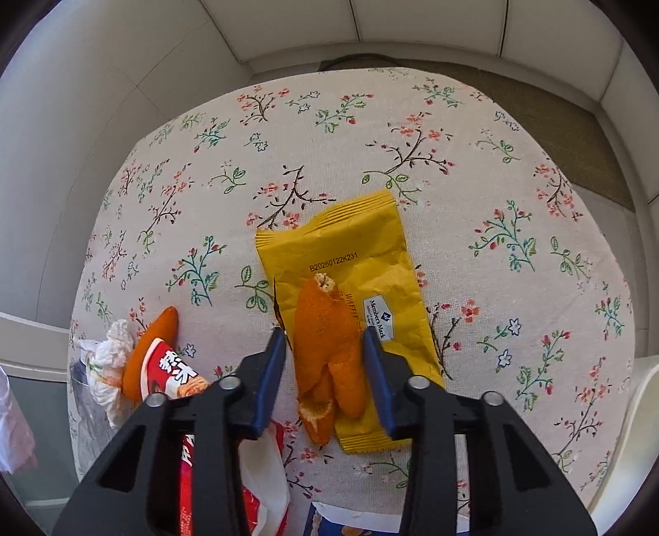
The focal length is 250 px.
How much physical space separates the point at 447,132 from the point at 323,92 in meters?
0.105

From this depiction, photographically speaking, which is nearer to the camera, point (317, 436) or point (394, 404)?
point (394, 404)

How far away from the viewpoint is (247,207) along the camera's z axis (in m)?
0.159

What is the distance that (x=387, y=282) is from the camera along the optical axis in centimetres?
12.0

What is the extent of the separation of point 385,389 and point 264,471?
0.069 meters

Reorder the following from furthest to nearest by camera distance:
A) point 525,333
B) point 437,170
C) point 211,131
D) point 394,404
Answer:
point 211,131 → point 437,170 → point 525,333 → point 394,404

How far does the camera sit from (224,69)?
548 millimetres

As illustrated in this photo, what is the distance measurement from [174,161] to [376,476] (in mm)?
299

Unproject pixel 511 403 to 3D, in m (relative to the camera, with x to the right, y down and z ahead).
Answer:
(0.103, 0.072, 0.097)

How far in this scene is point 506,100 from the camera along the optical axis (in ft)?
1.380

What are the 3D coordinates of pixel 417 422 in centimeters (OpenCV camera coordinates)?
(2.8, 4.4, 6.2)

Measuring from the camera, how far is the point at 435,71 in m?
0.489

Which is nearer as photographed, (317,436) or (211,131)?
(317,436)

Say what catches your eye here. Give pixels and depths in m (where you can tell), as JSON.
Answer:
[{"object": "flowered tablecloth", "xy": [473, 173], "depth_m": 0.135}, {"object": "white crumpled tissue", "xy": [111, 363]}, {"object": "yellow snack wrapper", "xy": [354, 264], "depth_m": 0.127}]

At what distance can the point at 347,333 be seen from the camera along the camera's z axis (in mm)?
111

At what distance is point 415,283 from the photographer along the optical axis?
11.6cm

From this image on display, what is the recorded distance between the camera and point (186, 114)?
220 millimetres

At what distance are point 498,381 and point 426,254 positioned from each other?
82 mm
